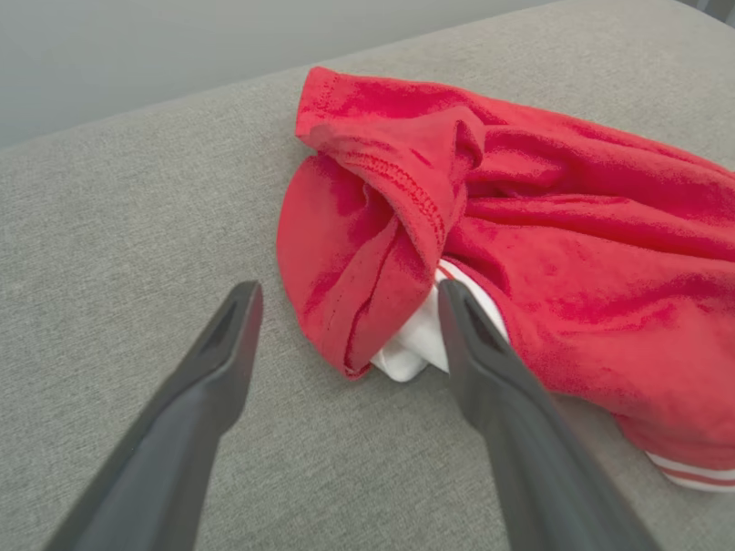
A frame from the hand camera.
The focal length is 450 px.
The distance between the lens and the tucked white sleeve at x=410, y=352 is 17.8 cm.
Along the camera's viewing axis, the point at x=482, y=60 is 38.5 cm out.
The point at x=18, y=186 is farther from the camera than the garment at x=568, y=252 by 4.1 cm.
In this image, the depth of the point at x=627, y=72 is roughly 39.0 cm.
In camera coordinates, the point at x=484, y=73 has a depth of 36.8 cm.
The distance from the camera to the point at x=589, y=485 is 6.3 cm.
